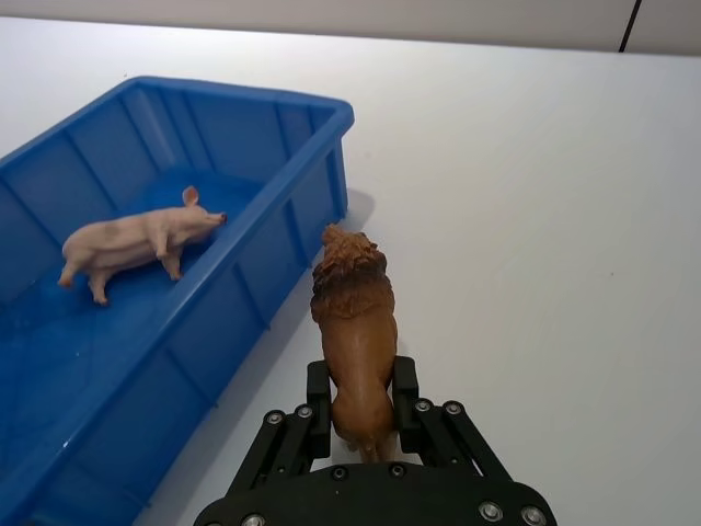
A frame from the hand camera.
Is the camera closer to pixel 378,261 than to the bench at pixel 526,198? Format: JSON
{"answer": true}
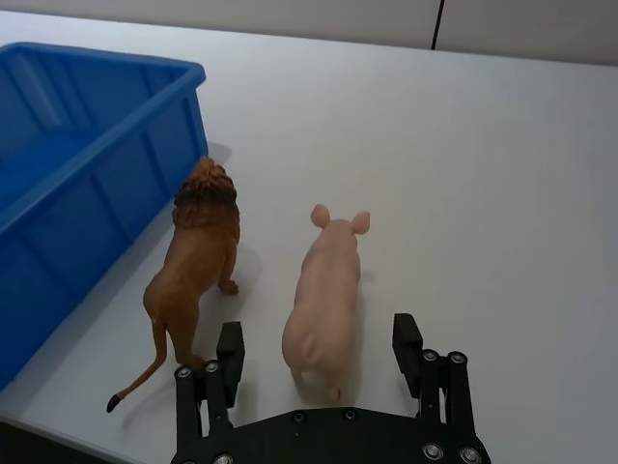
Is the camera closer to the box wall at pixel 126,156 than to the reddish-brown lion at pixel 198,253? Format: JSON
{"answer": false}
